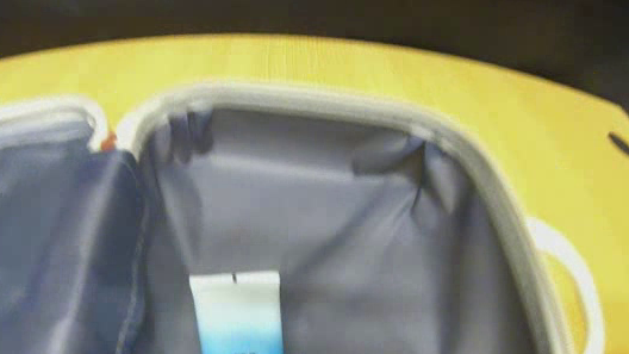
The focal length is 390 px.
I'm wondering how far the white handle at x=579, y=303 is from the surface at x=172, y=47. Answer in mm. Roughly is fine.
around 484 millimetres
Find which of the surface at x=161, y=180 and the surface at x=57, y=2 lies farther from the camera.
the surface at x=57, y=2
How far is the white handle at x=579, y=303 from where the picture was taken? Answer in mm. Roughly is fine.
around 219 millimetres
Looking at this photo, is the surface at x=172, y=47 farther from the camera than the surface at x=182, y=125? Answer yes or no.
yes
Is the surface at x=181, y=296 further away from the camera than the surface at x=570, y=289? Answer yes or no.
no
